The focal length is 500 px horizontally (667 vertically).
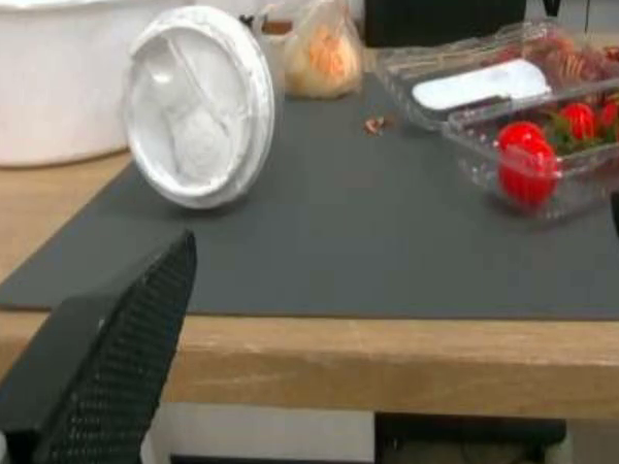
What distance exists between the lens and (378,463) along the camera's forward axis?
1.143m

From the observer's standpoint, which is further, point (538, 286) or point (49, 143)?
point (49, 143)

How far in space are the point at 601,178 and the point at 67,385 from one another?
0.933ft

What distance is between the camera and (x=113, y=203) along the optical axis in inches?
13.19

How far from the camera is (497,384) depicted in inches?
7.76

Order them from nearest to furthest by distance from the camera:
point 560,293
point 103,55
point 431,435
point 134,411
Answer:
point 134,411 < point 560,293 < point 103,55 < point 431,435

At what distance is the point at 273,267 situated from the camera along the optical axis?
0.260 metres

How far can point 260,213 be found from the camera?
31.0cm

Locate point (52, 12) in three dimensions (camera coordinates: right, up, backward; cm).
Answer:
(-16.9, 10.9, -34.1)

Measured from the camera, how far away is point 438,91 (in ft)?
1.294

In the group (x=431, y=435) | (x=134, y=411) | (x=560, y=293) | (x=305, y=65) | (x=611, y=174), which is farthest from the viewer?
(x=431, y=435)

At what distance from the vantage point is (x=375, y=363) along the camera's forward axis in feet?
0.672

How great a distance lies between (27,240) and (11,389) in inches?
10.27

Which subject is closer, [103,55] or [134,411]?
[134,411]

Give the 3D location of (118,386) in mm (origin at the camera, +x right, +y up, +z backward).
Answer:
(-31, -19, -88)

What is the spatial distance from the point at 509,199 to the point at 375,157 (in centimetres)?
11.1

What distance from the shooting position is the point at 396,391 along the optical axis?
8.14 inches

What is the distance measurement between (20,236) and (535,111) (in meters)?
0.341

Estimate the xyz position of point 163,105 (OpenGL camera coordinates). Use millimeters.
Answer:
(-81, 53, -288)

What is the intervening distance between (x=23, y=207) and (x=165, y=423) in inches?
36.95

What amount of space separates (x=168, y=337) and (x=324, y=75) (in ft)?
1.312

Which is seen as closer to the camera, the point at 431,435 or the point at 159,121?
the point at 159,121

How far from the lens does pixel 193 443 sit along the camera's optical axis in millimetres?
1218
